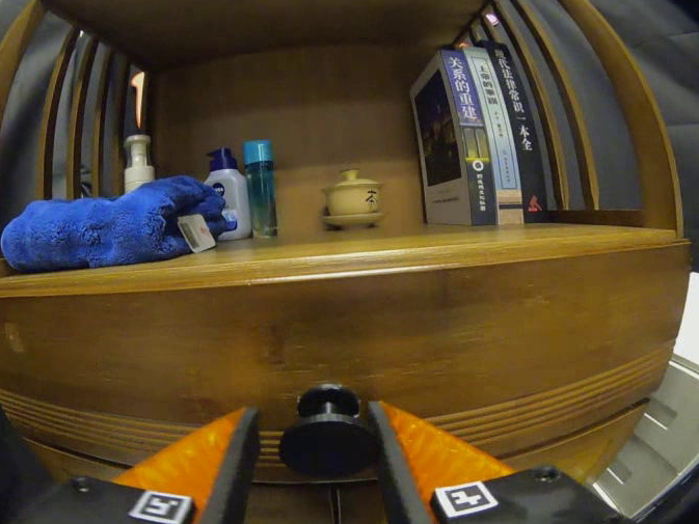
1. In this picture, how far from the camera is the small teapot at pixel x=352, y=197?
0.43 m
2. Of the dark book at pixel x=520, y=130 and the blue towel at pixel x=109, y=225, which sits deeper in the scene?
The dark book
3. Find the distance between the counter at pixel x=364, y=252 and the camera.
0.16 m
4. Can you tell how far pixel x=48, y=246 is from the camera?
0.17 m
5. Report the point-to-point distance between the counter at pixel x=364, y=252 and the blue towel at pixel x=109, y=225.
0.16 m
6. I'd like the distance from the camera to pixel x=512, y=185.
0.34 m
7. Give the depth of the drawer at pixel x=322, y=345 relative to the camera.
0.16 m
